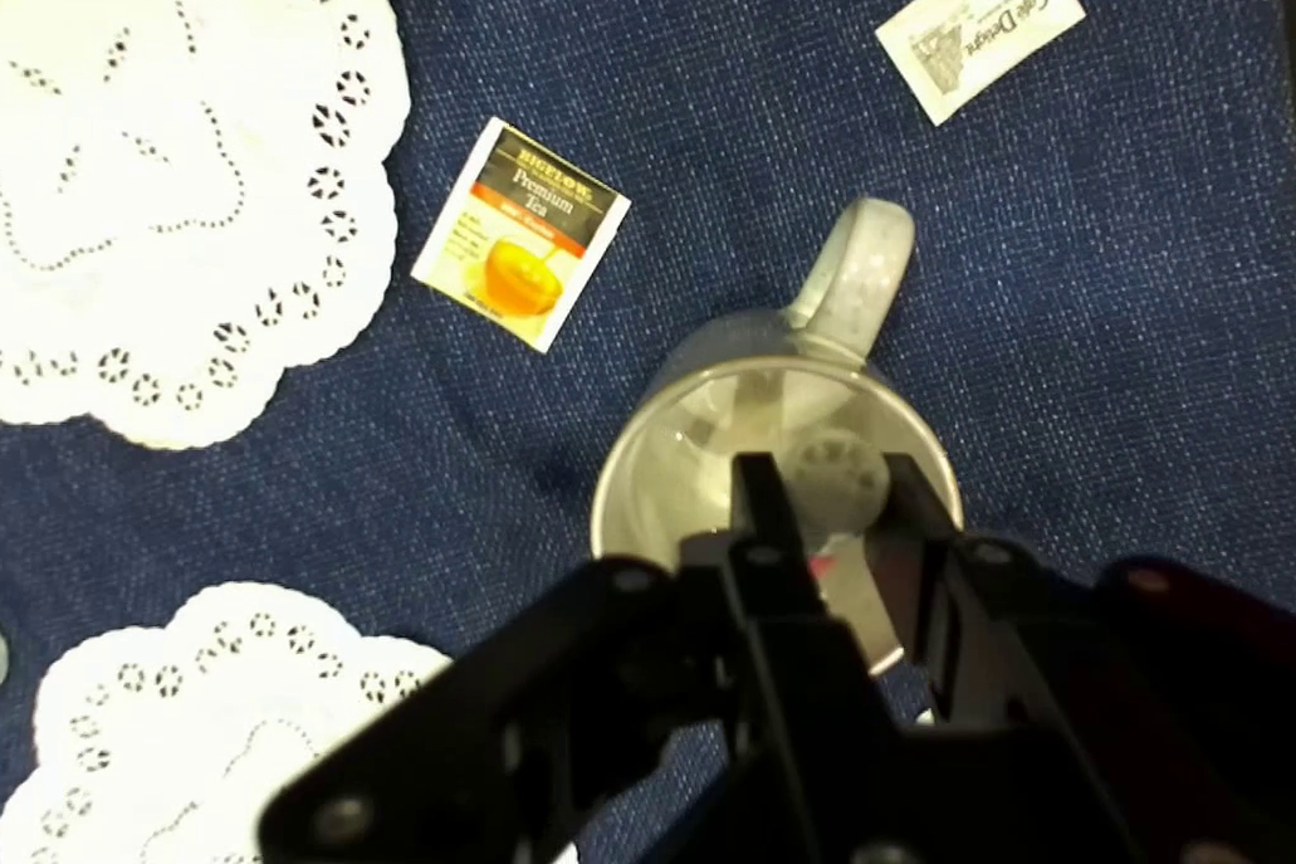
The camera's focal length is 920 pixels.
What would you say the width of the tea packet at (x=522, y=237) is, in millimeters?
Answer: 57 millimeters.
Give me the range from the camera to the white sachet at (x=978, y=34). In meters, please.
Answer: 0.303 meters.
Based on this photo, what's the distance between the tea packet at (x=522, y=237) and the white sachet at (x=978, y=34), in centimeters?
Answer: 16.7 centimeters.
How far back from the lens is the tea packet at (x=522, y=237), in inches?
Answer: 12.9 inches.
